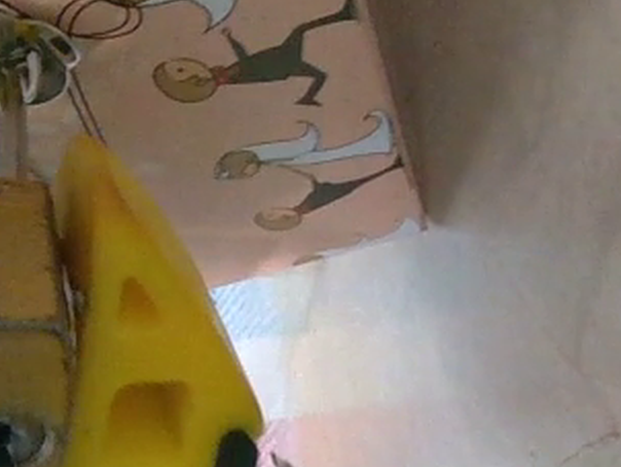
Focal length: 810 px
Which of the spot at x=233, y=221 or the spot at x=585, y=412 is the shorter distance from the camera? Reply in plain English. It's the spot at x=585, y=412.
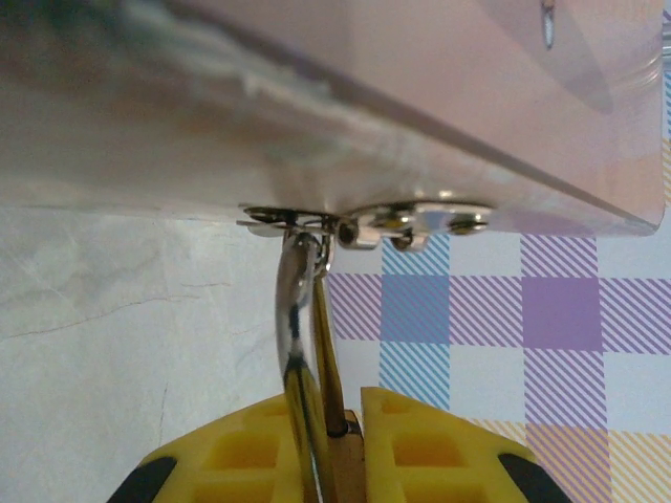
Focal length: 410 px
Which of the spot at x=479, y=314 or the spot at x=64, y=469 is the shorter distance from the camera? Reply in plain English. It's the spot at x=64, y=469.
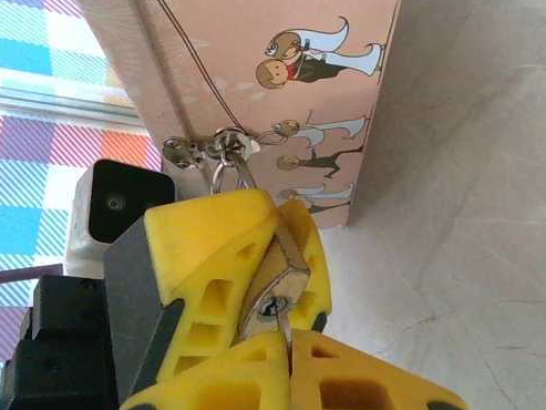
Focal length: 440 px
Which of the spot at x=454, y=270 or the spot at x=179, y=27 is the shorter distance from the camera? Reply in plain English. It's the spot at x=179, y=27.
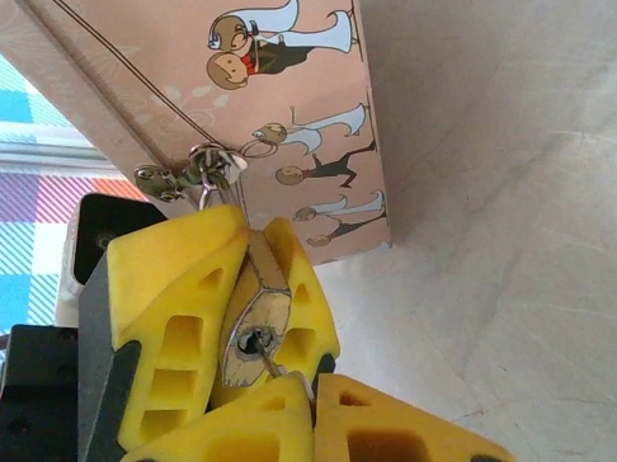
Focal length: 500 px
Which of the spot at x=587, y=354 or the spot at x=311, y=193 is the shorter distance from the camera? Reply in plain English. It's the spot at x=587, y=354.
